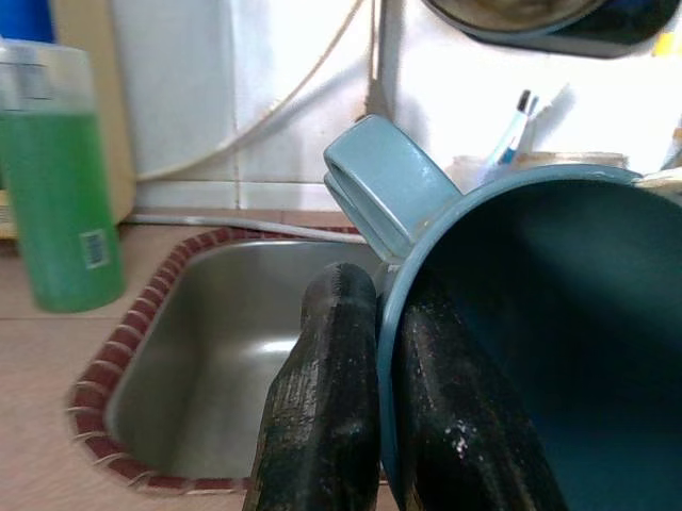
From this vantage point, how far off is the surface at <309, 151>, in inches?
21.0 inches.

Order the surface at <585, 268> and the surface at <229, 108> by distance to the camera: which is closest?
The surface at <585, 268>.

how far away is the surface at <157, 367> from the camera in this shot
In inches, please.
12.3 inches.

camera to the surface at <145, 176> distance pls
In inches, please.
20.2 inches.

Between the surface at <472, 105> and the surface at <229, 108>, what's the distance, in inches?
11.7 inches.

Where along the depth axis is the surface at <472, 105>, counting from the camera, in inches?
21.1 inches.

